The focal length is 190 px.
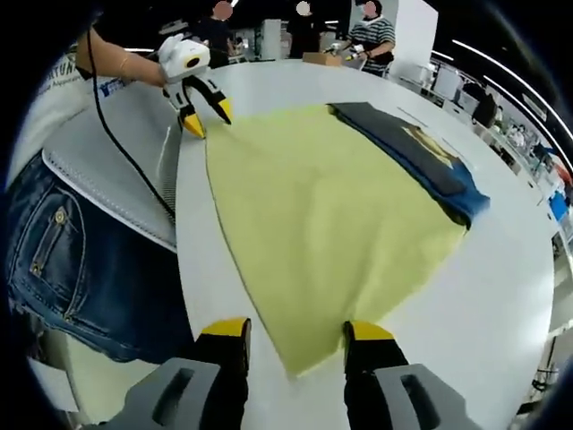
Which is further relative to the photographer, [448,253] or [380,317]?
[448,253]

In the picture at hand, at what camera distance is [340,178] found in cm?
19.3

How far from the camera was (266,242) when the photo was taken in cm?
15.2

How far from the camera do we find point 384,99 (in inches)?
17.49

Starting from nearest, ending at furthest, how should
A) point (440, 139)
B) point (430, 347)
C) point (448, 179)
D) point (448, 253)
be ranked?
point (430, 347)
point (448, 253)
point (448, 179)
point (440, 139)

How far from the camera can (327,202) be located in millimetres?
174

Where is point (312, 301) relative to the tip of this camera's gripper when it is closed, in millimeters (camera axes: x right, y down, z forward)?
(1, -6, -2)

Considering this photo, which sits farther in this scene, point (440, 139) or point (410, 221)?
point (440, 139)

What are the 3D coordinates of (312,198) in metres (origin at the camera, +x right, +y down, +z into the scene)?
(0.018, -0.030, 0.177)

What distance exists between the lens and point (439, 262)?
0.450ft

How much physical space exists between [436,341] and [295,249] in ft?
0.47

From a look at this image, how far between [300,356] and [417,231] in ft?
0.49

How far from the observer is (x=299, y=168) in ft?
0.66

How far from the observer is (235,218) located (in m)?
0.17

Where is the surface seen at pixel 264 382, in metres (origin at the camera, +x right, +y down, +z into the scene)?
(-0.020, 0.100, 0.095)

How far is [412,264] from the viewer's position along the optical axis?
0.452ft

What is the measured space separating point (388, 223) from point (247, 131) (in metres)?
0.24

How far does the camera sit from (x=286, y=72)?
62.1 centimetres

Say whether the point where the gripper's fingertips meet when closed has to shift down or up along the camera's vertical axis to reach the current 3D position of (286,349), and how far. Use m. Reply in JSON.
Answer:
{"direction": "down", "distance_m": 0.023}

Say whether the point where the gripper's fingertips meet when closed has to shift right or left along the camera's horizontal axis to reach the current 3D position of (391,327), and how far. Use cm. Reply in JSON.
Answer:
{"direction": "right", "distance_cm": 6.0}

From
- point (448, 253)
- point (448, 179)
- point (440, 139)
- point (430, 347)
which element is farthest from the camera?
point (440, 139)

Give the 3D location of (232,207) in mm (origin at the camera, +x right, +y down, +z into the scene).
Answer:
(-59, -22, 174)

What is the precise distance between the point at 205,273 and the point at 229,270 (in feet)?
0.07

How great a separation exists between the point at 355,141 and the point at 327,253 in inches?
7.23

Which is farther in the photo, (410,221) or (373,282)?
(410,221)

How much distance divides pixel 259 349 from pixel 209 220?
0.395 feet

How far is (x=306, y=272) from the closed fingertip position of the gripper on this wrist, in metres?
0.03
